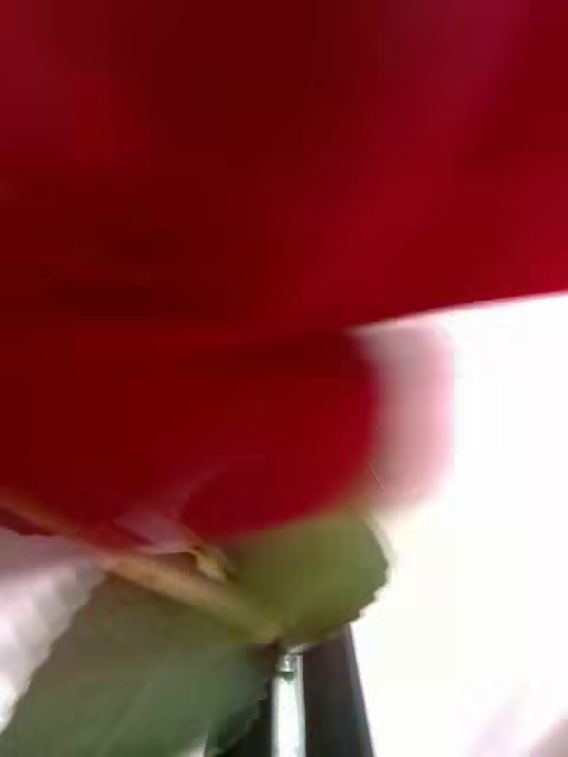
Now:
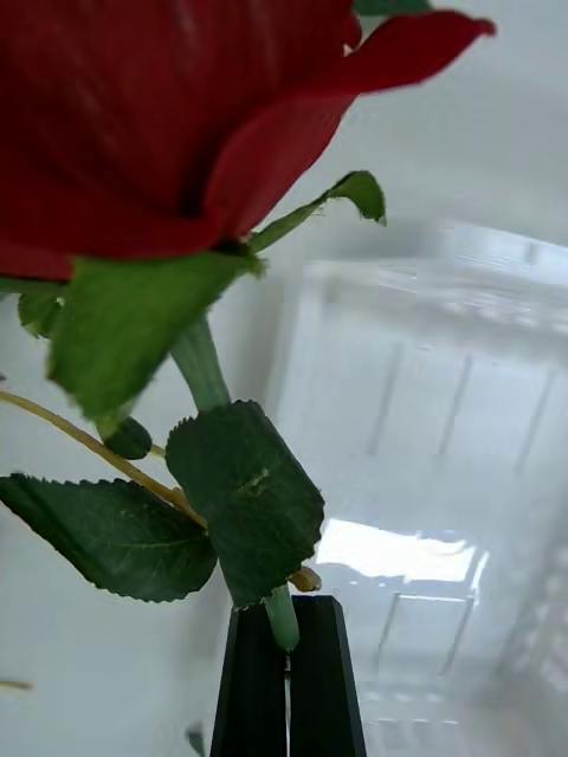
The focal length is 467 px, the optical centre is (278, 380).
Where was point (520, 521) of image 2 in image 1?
out of view
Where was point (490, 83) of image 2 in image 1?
out of view
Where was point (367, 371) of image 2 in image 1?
out of view
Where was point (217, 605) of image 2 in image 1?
out of view
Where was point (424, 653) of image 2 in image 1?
out of view
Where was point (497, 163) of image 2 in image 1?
out of view
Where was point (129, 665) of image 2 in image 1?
out of view
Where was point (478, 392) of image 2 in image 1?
out of view
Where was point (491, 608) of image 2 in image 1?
out of view
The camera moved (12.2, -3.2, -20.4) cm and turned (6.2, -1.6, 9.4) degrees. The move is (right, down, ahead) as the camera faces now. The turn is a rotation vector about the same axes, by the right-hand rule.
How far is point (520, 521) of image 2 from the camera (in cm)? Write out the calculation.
In image 1: out of view, so can't triangulate
Estimated depth ≈ 32.9 cm
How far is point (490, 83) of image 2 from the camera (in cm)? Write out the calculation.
In image 1: out of view, so can't triangulate
Estimated depth ≈ 24.9 cm
